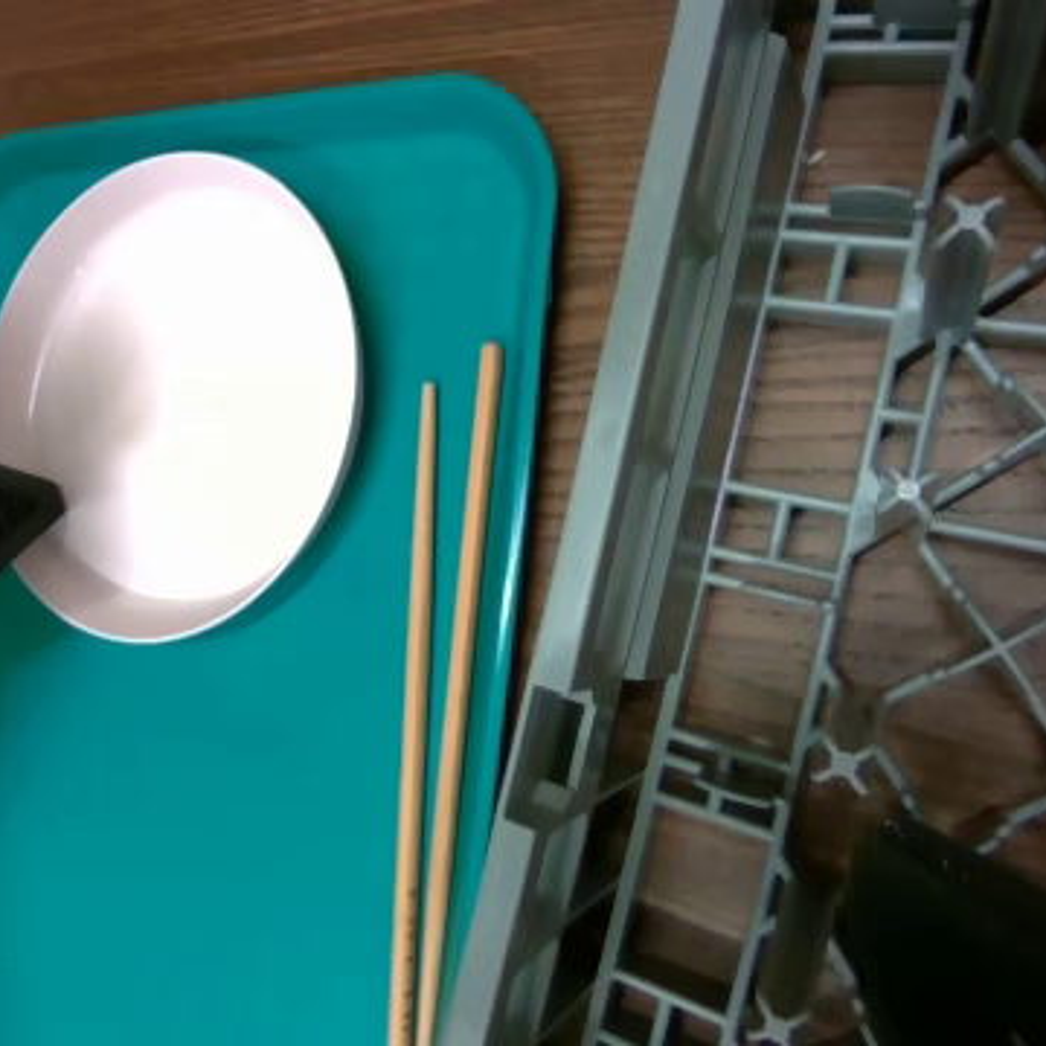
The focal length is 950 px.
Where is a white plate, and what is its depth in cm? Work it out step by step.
Pixel: (169, 387)
Opposite edges: (169, 155), (169, 637)
Span in pixels = 637 − 155 = 482 px
Actual span ≈ 18.1 cm
Distance = focal length × actual span / span in pixels = 950 × 18.1 / 482 = 35.7 cm
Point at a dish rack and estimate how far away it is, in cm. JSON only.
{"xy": [783, 262], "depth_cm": 26.5}
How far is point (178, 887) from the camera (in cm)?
35.6
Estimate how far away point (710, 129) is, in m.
0.196
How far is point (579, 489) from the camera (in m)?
0.194
